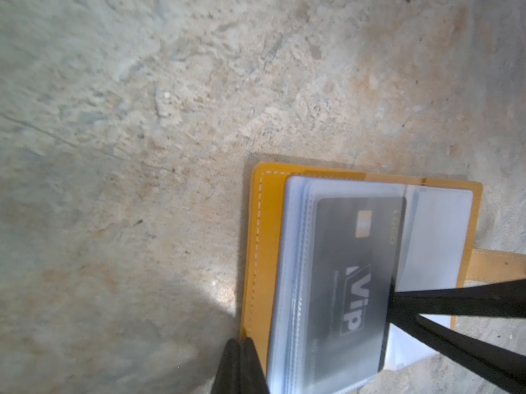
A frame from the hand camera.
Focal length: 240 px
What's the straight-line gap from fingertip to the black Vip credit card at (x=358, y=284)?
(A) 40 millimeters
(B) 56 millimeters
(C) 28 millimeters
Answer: (B) 56 millimeters
